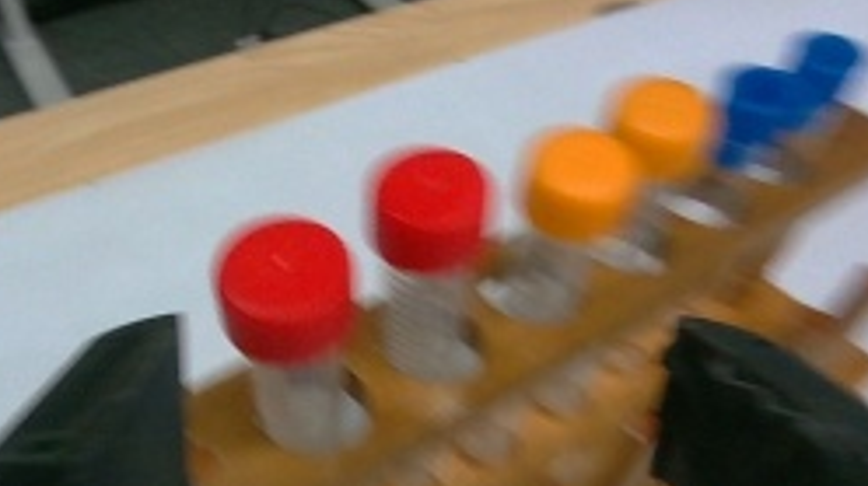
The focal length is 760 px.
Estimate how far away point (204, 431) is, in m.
0.147
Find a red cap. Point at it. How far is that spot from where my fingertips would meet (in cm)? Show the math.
Where the fingertips would meet: pixel (418, 394), depth ≈ 11.4 cm
Red cap: pixel (285, 274), depth ≈ 11.5 cm
Forward = object depth - fingertip depth = 11.5 - 11.4 = 0.1 cm
Right of the fingertips ≈ -2.0 cm
Down from the fingertips ≈ -1.8 cm
Distance = √(forward² + right² + down²) = √(0.1² + (-2.0)² + (-1.8)²) = 2.7 cm
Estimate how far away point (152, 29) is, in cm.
159.8
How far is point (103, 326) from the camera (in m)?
0.276
